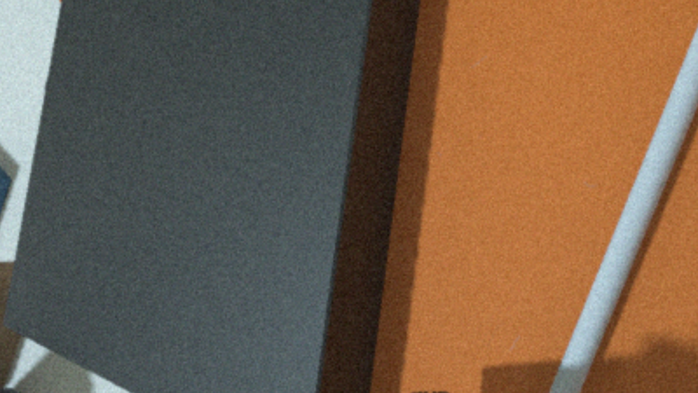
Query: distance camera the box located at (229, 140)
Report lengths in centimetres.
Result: Close to 19 centimetres.
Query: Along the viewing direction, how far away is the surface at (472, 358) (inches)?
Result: Close to 6 inches.
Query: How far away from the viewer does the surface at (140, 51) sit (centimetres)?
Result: I'd estimate 23 centimetres.
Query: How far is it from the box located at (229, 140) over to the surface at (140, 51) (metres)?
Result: I'd say 0.07 metres.
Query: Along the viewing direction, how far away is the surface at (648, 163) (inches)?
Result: About 5 inches from the camera.
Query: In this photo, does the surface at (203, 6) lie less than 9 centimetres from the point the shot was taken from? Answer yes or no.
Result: No
